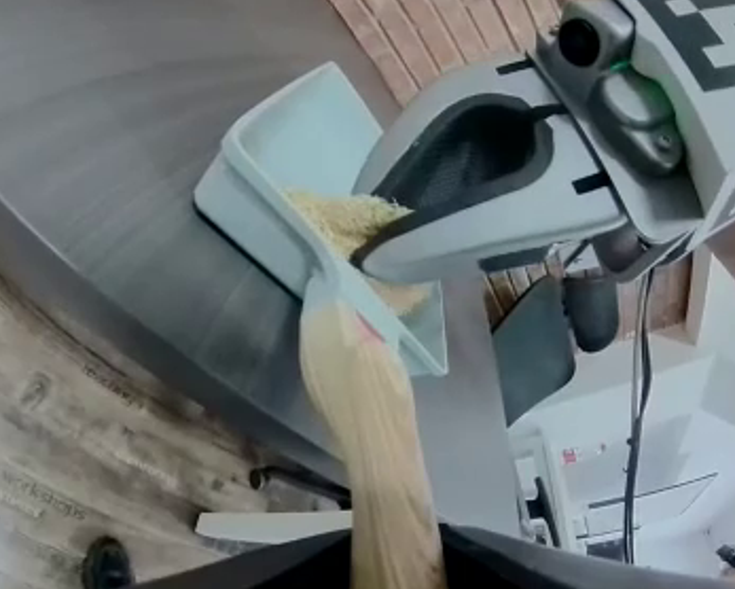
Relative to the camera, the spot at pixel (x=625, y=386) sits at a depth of 0.960 metres.
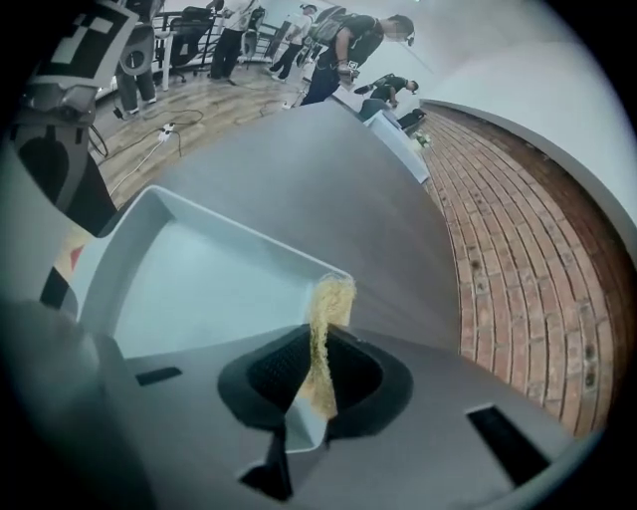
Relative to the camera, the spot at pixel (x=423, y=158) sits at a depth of 1.146 metres.
